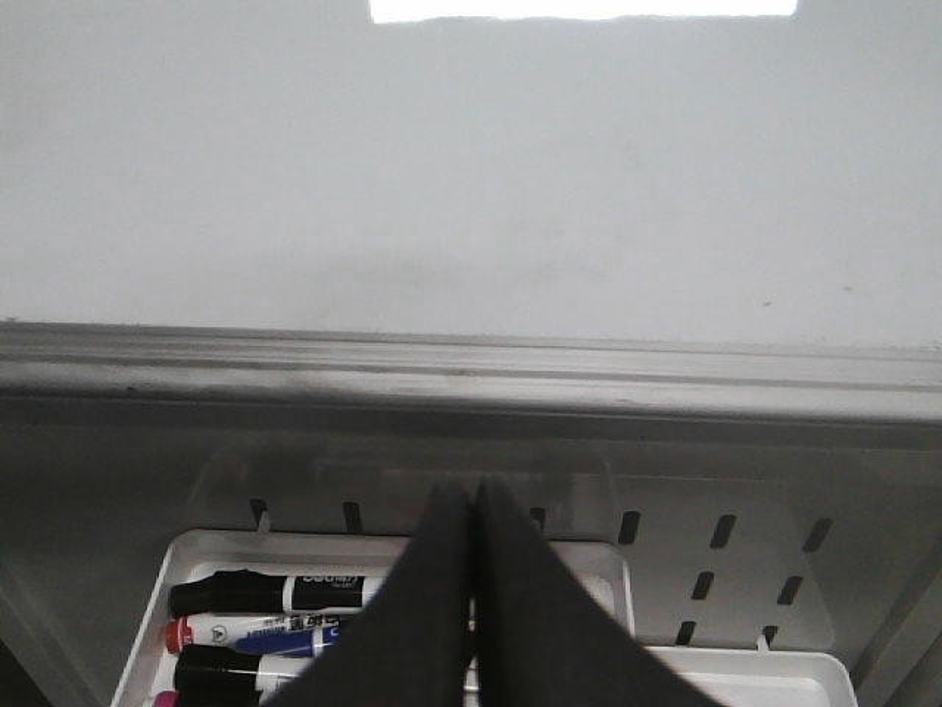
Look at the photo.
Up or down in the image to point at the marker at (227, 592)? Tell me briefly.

Looks like down.

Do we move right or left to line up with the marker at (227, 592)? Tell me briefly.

From what I can see, left.

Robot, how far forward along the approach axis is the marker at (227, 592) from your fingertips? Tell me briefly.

Looks like 151mm.

